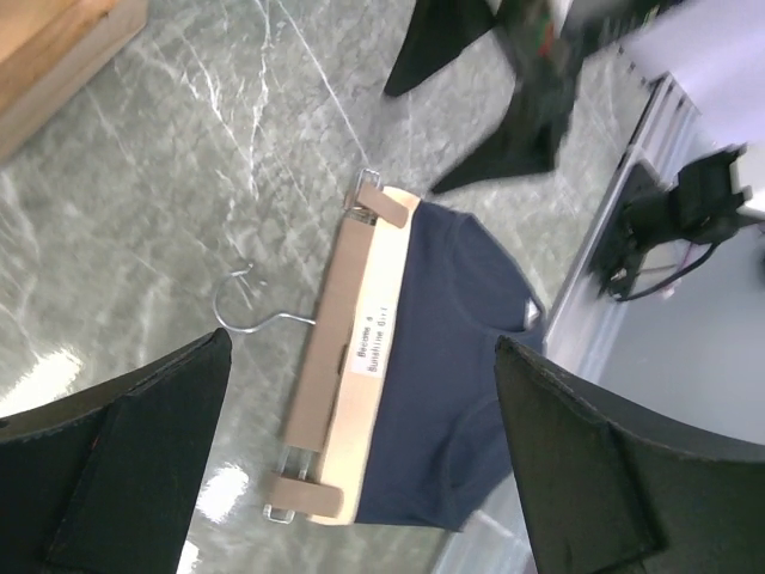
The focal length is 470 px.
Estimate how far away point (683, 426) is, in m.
0.081
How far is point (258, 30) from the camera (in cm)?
39.6
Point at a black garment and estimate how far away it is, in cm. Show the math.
Position in the image: (439, 455)
Edge pixels: (431, 525), (487, 231)
Size in the image = sqrt((487 - 431)^2 + (525 - 231)^2) = 299 px
Real size ≈ 27.7 cm
Distance = focal length * real size / size in the image = 470 * 27.7 / 299 = 43.5 cm
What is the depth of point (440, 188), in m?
0.295
